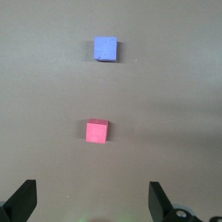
How should the jaws travel relative to themselves to get to the purple-blue cube at (106, 49)?
Options: right 0.013 m; up 0.225 m; forward 0.377 m | right 0.013 m; down 0.225 m; forward 0.377 m
Answer: right 0.013 m; up 0.225 m; forward 0.377 m
Would the red-pink cube at (96, 130) remain out ahead of the end effector after it moves 0.3 m forward?
Options: No | Yes
Answer: Yes
Sighting down the gripper, is the red-pink cube at (96, 130) within 0.03 m of that line?
Options: Yes | No
Answer: Yes
